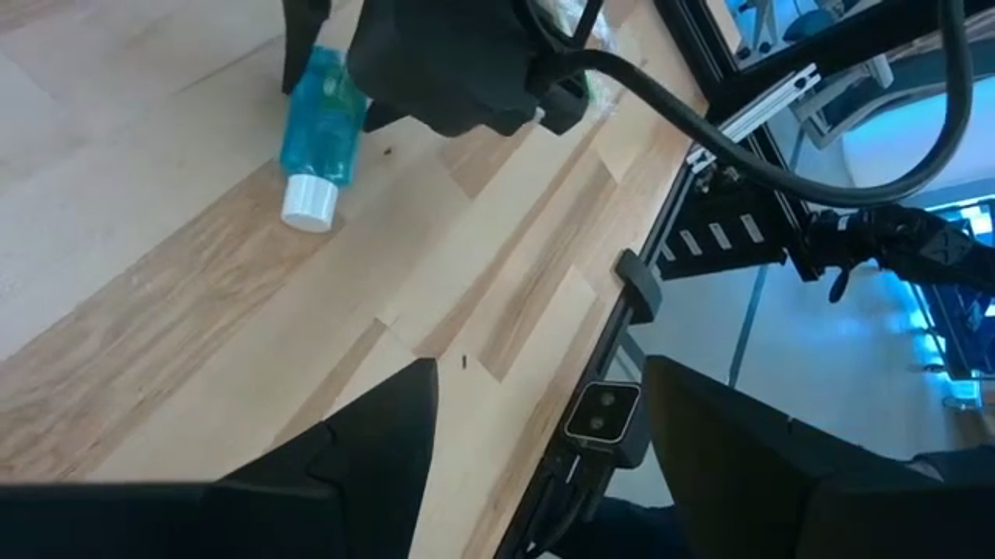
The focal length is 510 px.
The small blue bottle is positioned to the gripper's left.
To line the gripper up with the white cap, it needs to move 9.8 cm to the left.
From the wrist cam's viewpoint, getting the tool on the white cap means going up.
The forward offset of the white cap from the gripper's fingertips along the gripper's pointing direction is 13.2 cm.
